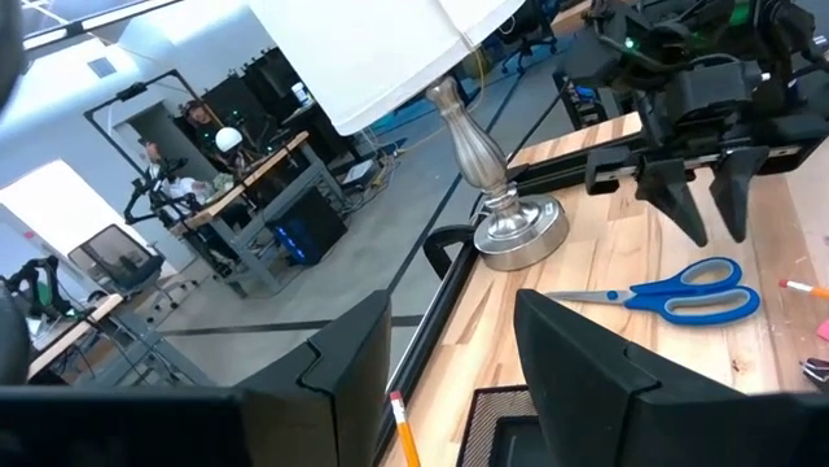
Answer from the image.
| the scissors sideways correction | 21 centimetres right. |
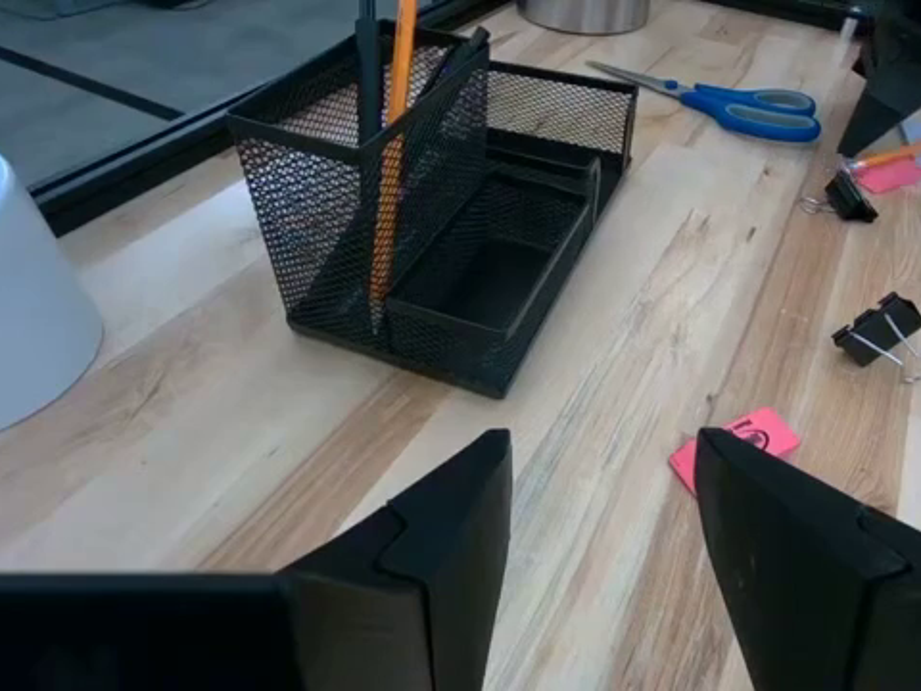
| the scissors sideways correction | 14 centimetres right. |
